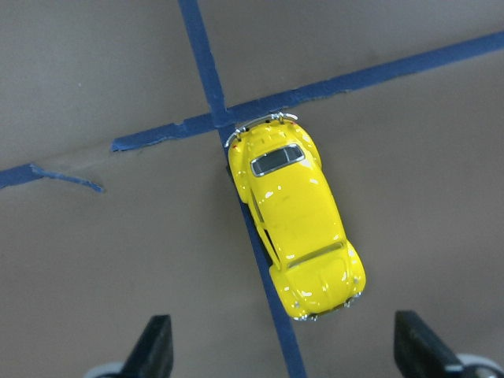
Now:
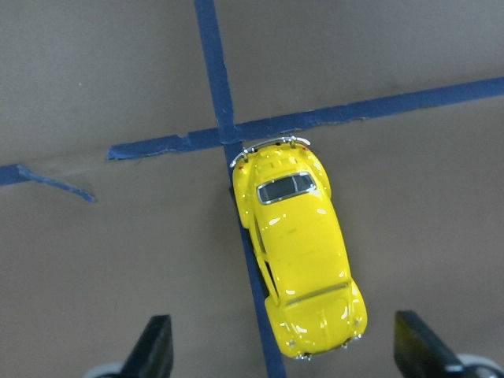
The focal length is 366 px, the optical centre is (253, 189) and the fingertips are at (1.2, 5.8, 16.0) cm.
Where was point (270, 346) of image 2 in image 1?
[278, 310]
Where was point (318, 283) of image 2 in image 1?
[315, 245]
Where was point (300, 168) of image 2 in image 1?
[289, 140]
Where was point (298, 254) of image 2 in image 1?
[293, 219]
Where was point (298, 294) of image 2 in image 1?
[297, 256]
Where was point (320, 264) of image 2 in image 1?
[314, 227]
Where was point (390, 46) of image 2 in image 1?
[366, 20]
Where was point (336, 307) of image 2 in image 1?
[335, 268]
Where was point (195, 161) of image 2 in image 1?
[193, 145]
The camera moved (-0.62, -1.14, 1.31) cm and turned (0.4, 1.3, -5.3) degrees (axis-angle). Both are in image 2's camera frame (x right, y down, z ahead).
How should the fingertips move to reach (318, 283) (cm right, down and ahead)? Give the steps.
Same point in image 1: (315, 245)
Lens distortion: small
Without the rotation = (315, 245) rotated by (-0.4, -1.3, 5.3) degrees = (301, 253)
Parallax in y = 253 - 283 = -30 px
Pixels from centre = 253 - 189 = 64 px
Depth = (focal length × move down - pixels from centre × move ahead) / parallax = (366 × (-1.14) - 64 × 1.31) / (-30) = (-417.24 - 83.84) / (-30) = -501.08 / (-30) = 16.7 cm
Right of the camera = (x - centre x) × depth / focal length = (318 - 253) × 16.7 / 366 = 3.0 cm
Down from the camera = (y - centre y) × depth / focal length = (283 - 189) × 16.7 / 366 = 4.3 cm
From the fingertips = (right, down, depth) - fingertips = (3.0, 4.3, 16.7) - (1.2, 5.8, 16.0) = (1.8, -1.5, 0.7) cm
If I closed now, would that point be between the fingertips? maybe
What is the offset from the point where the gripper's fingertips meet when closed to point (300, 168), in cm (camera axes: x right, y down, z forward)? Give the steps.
Same point in image 1: (289, 140)
Lens distortion: small
Without the rotation = (289, 140) rotated by (-0.4, -1.3, 5.3) degrees = (285, 146)
Parallax in y = 146 - 168 = -22 px
Pixels from centre = 146 - 189 = -43 px
Depth = (focal length × move down - pixels from centre × move ahead) / parallax = (366 × (-1.14) - (-43) × 1.31) / (-22) = (-417.24 - (-56.33)) / (-22) = -360.91 / (-22) = 16.4 cm
Right of the camera = (x - centre x) × depth / focal length = (300 - 253) × 16.4 / 366 = 2.1 cm
Down from the camera = (y - centre y) × depth / focal length = (168 - 189) × 16.4 / 366 = -0.9 cm
From the fingertips = (right, down, depth) - fingertips = (2.1, -0.9, 16.4) - (1.2, 5.8, 16.0) = (0.9, -6.7, 0.4) cm
If I closed now, would that point be between the fingertips? no
